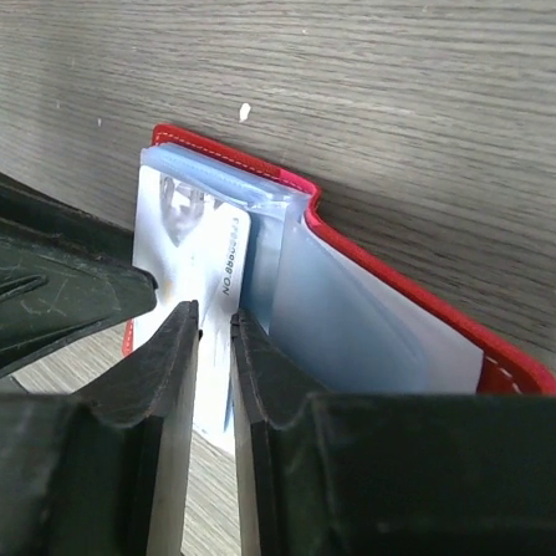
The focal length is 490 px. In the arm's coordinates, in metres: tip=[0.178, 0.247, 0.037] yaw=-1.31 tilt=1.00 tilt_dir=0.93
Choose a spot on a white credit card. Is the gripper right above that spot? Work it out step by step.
White credit card: at (192, 235)
Spot straight below the gripper: (223, 312)
Error right in the image ≈ -0.012 m
Error up in the image ≈ 0.024 m
Image right, in the arm's axes = (cos(yaw), sin(yaw)) = (cos(-1.31), sin(-1.31)) = (0.258, -0.966)
Image up, in the arm's axes = (-sin(yaw), cos(yaw)) = (0.966, 0.258)
Move = error right × image right + error up × image up = -0.012 × (0.258, -0.966) + 0.024 × (0.966, 0.258) = (0.020, 0.018) m
New position = tip + move = (0.178, 0.247) + (0.020, 0.018) = (0.198, 0.265) m
Length of the move = √(0.020² + 0.018²) = 0.027 m
Lined up (within 0.02 m)? 0.027 ≥ 0.02, so no
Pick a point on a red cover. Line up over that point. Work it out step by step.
Red cover: at (510, 372)
Spot straight below the gripper: (223, 312)
Error right in the image ≈ 0.080 m
Error up in the image ≈ 0.004 m
Image right, in the arm's axes = (cos(yaw), sin(yaw)) = (cos(-1.31), sin(-1.31)) = (0.258, -0.966)
Image up, in the arm's axes = (-sin(yaw), cos(yaw)) = (0.966, 0.258)
Move = error right × image right + error up × image up = 0.080 × (0.258, -0.966) + 0.004 × (0.966, 0.258) = (0.025, -0.076) m
New position = tip + move = (0.178, 0.247) + (0.025, -0.076) = (0.203, 0.171) m
Length of the move = √(0.025² + (-0.076)²) = 0.080 m
Lined up before the move (within 0.02 m)? 0.080 ≥ 0.02, so no
